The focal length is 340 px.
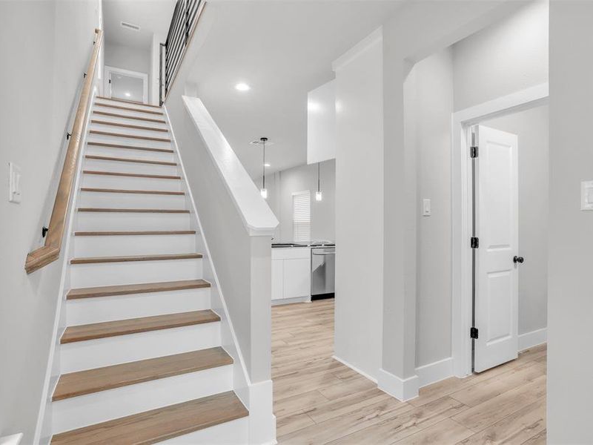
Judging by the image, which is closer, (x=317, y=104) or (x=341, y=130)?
(x=341, y=130)

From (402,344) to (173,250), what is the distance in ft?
6.13

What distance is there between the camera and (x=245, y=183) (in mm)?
2065

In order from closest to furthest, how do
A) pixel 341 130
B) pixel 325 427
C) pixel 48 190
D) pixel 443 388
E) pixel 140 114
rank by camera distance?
pixel 48 190
pixel 325 427
pixel 443 388
pixel 341 130
pixel 140 114

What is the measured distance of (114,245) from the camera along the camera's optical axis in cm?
258

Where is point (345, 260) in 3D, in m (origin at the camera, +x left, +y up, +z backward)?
(-0.42, -0.32, -2.87)

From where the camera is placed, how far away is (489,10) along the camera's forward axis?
1693mm

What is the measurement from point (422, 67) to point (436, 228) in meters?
1.19

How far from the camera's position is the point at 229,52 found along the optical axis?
115 inches

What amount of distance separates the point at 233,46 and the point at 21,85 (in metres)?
1.92

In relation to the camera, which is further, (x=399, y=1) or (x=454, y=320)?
(x=454, y=320)

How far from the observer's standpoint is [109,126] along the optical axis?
13.6 feet

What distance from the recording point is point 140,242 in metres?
2.66

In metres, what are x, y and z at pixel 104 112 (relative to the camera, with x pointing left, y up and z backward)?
(2.50, 1.44, -4.51)

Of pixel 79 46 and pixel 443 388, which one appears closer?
pixel 443 388

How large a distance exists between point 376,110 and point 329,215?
472cm

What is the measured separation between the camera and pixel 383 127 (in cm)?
245

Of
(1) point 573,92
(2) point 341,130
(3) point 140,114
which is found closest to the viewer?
(1) point 573,92

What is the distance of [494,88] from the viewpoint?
7.97ft

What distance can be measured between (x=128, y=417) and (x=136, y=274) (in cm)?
98

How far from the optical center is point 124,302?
216 centimetres

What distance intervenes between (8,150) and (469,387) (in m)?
2.92

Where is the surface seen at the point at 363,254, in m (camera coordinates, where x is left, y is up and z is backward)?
(-0.53, -0.25, -2.67)
